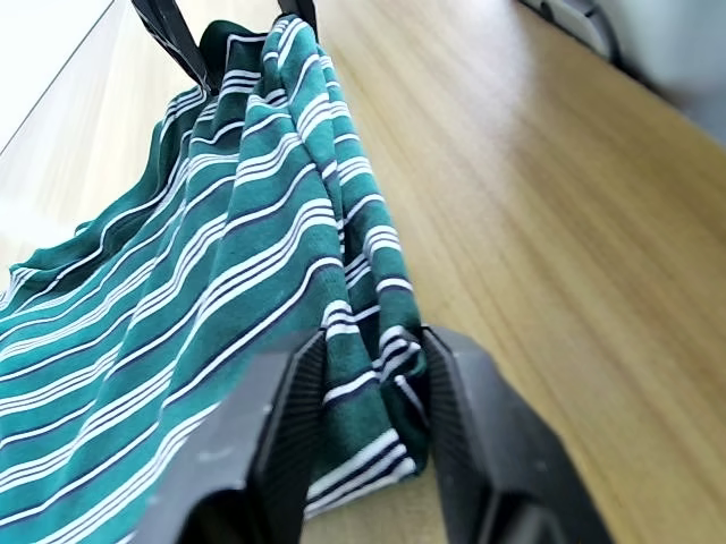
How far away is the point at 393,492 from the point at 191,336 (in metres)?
0.089

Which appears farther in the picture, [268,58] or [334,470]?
[268,58]

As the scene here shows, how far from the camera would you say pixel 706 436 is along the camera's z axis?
0.237 feet

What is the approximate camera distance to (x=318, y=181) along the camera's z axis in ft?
0.417

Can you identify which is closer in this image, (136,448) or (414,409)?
(414,409)

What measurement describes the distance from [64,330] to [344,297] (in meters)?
0.170

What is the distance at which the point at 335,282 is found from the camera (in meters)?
0.107

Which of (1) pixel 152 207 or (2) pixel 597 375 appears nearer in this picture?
(2) pixel 597 375

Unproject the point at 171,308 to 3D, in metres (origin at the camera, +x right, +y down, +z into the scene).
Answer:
(-0.090, 0.006, 0.157)

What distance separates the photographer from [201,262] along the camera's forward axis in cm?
15.2

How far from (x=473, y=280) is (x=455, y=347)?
3.9 cm

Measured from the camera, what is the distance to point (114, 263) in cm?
19.2

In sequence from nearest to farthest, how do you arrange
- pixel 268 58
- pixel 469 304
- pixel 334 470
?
1. pixel 334 470
2. pixel 469 304
3. pixel 268 58

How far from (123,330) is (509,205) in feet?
0.582

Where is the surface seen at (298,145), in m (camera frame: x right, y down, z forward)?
(-0.028, -0.061, 0.140)

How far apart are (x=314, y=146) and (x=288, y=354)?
95 millimetres

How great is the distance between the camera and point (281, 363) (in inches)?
2.78

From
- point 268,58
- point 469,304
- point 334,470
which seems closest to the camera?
point 334,470

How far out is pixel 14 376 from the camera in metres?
0.170

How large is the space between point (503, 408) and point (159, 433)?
0.107m

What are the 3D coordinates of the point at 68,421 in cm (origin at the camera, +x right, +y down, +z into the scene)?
(-12.7, 5.4, 14.5)

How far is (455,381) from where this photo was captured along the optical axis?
0.066m

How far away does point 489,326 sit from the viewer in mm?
102
